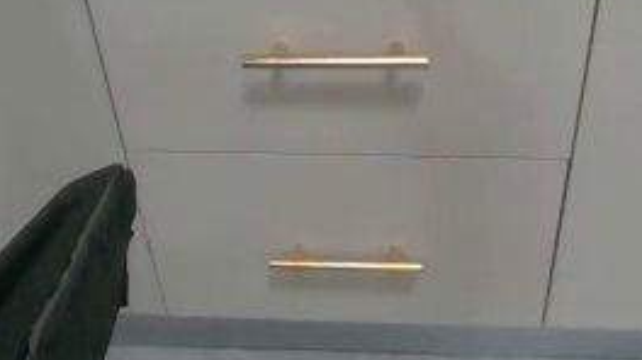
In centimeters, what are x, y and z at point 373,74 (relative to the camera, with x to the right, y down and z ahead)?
(4.7, -9.1, 69.0)

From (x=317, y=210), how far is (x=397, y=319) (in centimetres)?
18.7

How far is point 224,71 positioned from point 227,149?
86 mm

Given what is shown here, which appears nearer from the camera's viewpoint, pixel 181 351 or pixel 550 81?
pixel 550 81

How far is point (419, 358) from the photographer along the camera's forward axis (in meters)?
0.927

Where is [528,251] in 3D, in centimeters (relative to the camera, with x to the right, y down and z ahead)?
(21.6, 7.5, 80.5)

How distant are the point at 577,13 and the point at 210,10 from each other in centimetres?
29.9

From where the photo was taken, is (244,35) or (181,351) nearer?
(244,35)

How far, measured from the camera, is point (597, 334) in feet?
2.972

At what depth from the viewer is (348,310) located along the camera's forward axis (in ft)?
2.935

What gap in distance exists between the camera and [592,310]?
0.861 meters

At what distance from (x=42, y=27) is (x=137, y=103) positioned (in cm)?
10.0

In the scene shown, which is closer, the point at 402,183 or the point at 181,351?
the point at 402,183

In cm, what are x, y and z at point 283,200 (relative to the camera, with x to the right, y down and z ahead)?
(-3.6, 2.1, 79.4)

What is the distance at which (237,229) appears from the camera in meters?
0.828

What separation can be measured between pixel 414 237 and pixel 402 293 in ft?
0.294

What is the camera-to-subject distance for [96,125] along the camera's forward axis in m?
0.756

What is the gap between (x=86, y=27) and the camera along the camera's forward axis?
0.688 m

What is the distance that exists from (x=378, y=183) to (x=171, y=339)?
358mm

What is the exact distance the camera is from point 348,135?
0.734 meters

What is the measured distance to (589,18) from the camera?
636 mm
